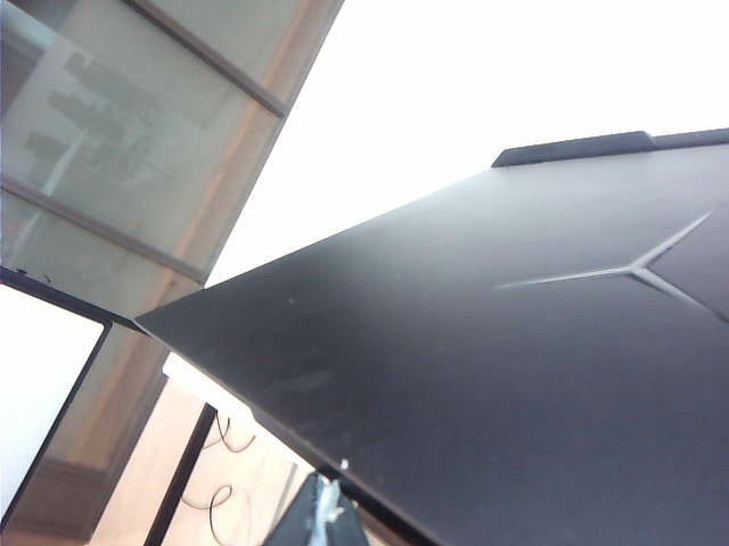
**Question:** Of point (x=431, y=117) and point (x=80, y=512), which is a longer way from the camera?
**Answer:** point (x=80, y=512)

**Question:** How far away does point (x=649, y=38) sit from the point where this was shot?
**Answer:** 13.0 in

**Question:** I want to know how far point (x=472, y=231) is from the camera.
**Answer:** 9.0 in

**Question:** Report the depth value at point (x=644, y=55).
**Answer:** 12.9 in

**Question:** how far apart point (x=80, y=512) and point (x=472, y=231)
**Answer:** 101.9 in

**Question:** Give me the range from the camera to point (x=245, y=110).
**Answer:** 91.3 in

